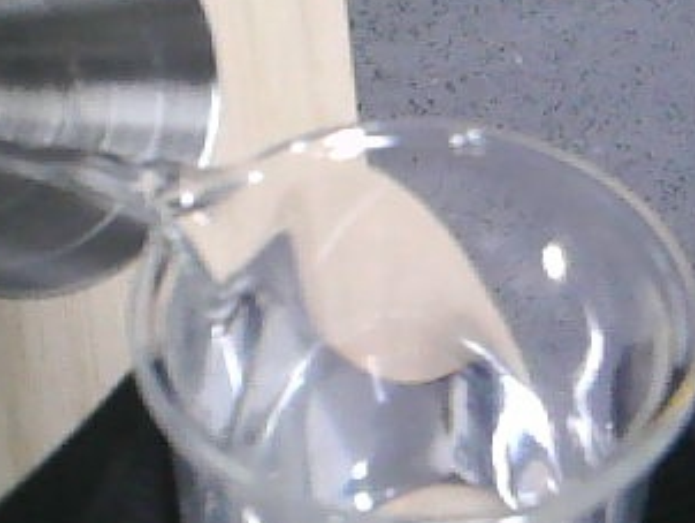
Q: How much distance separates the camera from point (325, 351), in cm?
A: 13.2 cm.
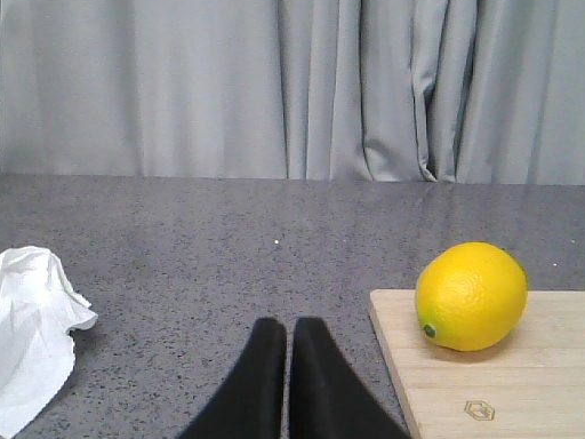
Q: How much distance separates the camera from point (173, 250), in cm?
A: 55.6 cm.
